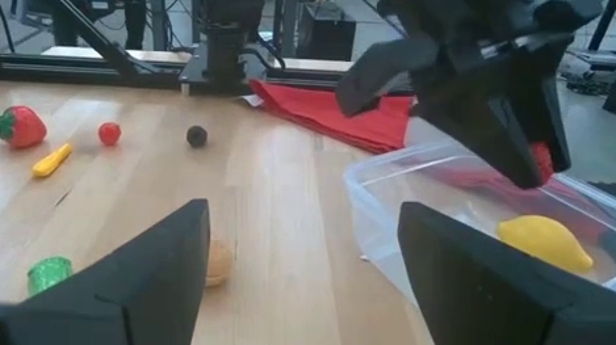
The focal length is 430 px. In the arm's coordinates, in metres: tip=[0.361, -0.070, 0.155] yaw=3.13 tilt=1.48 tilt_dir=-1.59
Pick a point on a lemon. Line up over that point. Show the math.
Lemon: pixel (533, 234)
Where the gripper would land: below the image
Gap right in the image ≈ 0.203 m
Gap up in the image ≈ 0.171 m
Image right, in the arm's axes = (cos(yaw), sin(yaw)) = (cos(3.13), sin(3.13)) = (-1.000, 0.012)
Image up, in the arm's axes = (-sin(yaw), cos(yaw)) = (-0.012, -1.000)
Move = gap right × image right + gap up × image up = 0.203 × (-1.000, 0.012) + 0.171 × (-0.012, -1.000) = (-0.205, -0.169) m
Goal = tip + move = (0.361, -0.070) + (-0.205, -0.169) = (0.156, -0.239) m
Distance to move = √((-0.205)² + (-0.169)²) = 0.266 m
Lined up before moving (within 0.02 m)? 0.266 ≥ 0.02, so no
